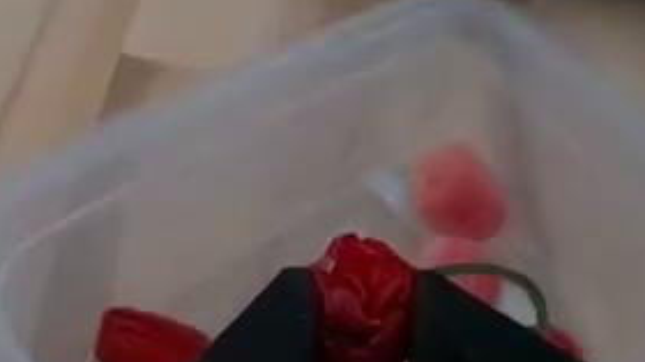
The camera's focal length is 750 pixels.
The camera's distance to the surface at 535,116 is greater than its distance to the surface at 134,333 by one hundred six millimetres.
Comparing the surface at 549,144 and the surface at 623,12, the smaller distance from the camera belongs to the surface at 549,144.
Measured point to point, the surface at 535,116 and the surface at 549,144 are fourteen millimetres apart.
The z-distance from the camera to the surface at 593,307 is two hundred thirty-four millimetres.
